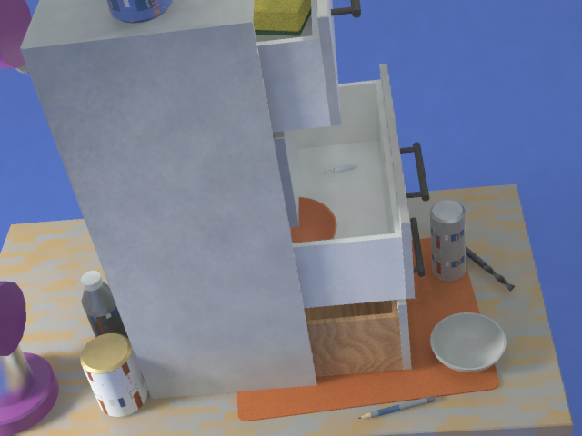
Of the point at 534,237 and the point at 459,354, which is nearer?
the point at 459,354

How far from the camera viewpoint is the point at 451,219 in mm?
1392

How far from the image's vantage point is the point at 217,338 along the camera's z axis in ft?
4.241

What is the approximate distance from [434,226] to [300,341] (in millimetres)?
283

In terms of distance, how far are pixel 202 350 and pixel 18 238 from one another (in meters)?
0.563

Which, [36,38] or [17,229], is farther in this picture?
[17,229]

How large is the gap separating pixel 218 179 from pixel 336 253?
0.648 feet

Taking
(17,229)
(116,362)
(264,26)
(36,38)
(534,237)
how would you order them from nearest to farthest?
1. (36,38)
2. (264,26)
3. (116,362)
4. (17,229)
5. (534,237)

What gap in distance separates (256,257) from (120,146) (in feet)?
0.770

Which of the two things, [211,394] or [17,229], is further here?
[17,229]

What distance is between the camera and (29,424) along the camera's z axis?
136.7cm

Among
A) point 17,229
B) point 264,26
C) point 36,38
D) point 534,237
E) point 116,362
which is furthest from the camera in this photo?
point 534,237

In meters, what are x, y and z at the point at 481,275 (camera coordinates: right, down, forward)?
(0.304, 0.092, 1.485)

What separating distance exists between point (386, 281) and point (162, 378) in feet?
1.203

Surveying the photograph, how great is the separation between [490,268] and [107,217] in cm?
64.3

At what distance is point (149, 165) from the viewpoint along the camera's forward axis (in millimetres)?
1088

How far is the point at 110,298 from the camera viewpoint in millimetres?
1406

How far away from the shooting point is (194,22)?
38.49 inches

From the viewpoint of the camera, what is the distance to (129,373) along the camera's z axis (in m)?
1.323

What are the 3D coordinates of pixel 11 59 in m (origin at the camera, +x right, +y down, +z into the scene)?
(-0.368, -0.209, 1.225)

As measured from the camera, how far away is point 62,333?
4.955 ft

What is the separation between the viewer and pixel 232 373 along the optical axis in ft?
4.412

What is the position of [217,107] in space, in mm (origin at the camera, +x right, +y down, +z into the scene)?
(-81, -123, 1033)
